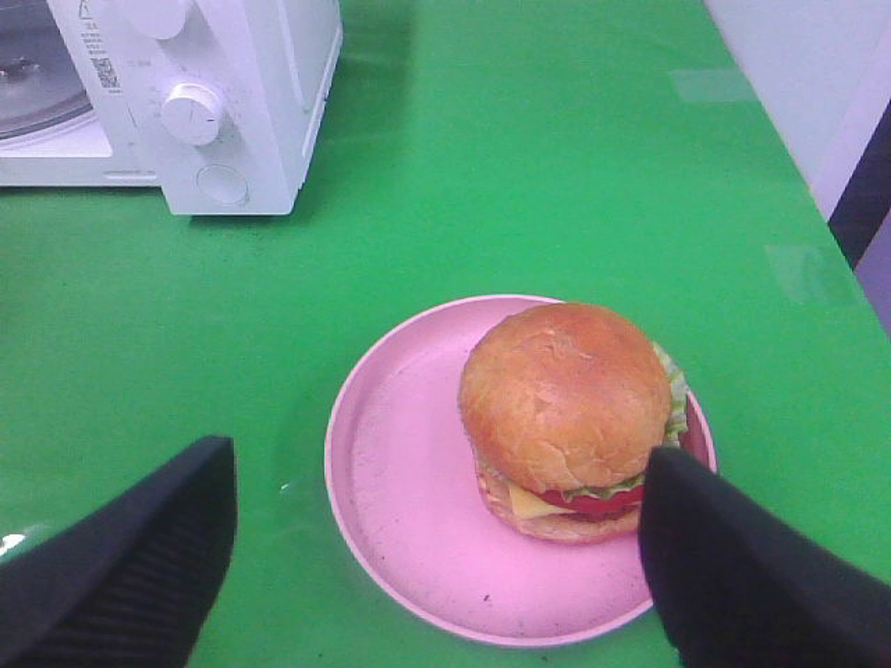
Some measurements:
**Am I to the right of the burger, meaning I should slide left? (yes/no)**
no

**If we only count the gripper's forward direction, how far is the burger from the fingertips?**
17.0 cm

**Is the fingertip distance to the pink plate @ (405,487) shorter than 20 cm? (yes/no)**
no

